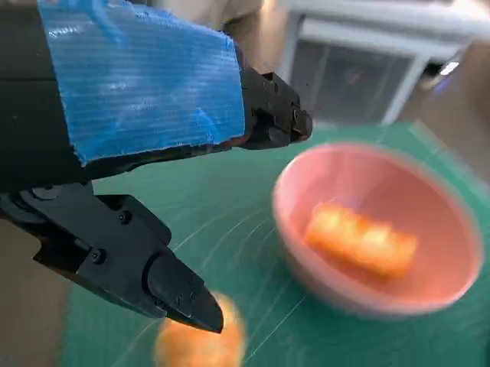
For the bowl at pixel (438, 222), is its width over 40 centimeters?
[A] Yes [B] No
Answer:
B
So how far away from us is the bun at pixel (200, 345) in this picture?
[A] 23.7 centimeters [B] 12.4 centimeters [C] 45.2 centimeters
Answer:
A
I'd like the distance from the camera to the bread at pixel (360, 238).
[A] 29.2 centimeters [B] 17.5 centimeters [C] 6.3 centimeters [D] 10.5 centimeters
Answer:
A
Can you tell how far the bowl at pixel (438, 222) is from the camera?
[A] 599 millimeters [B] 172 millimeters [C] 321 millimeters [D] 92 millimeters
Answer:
C
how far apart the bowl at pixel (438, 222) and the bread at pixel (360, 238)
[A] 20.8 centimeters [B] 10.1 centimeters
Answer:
B
